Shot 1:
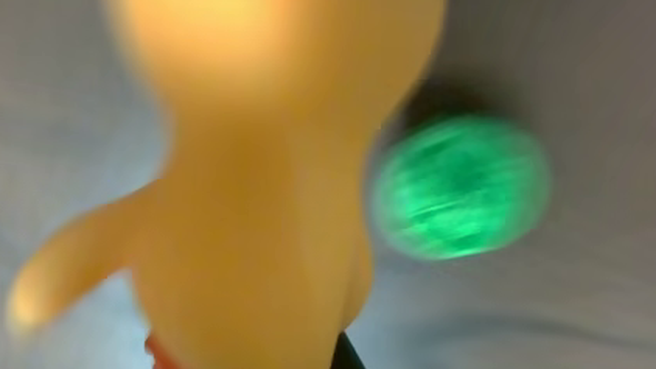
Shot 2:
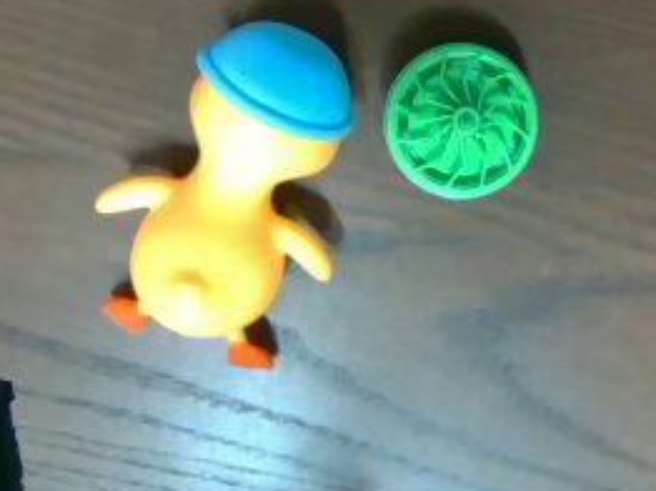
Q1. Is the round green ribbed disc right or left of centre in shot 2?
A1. Right

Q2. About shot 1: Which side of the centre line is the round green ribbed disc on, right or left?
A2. Right

